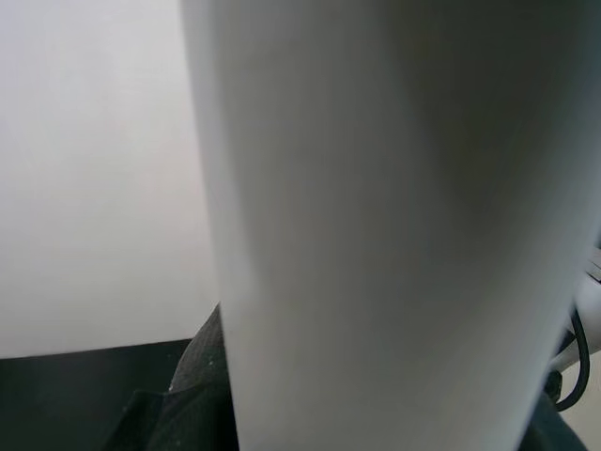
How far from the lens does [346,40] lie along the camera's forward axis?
9.4 centimetres

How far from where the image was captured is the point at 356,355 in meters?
0.061

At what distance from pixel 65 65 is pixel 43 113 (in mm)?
59

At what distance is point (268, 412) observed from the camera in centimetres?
6.6

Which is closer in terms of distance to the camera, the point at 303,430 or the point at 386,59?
the point at 303,430

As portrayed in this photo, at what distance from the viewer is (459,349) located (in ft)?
0.203

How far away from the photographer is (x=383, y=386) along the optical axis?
61 mm

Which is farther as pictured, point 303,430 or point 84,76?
point 84,76

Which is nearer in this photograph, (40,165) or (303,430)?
(303,430)

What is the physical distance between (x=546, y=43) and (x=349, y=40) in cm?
4.3

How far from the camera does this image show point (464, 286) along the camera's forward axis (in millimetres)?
71

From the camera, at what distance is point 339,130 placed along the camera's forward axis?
9.6 cm

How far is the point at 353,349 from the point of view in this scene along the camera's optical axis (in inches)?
2.44

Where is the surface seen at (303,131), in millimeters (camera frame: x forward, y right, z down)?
(115, -1, -28)

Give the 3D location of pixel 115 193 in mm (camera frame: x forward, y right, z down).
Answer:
(465, -237, -38)

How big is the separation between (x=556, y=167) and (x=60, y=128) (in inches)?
18.47

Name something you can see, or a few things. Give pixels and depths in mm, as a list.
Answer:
- leg (394, 226): 82 mm
